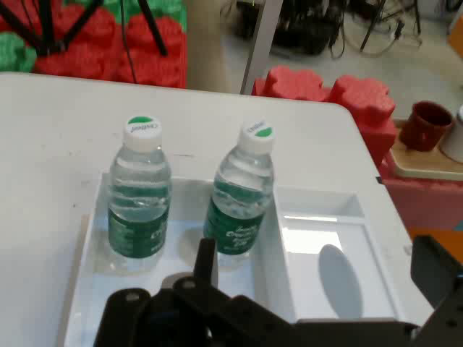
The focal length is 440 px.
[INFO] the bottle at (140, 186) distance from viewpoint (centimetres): 39
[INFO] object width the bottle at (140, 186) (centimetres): 6
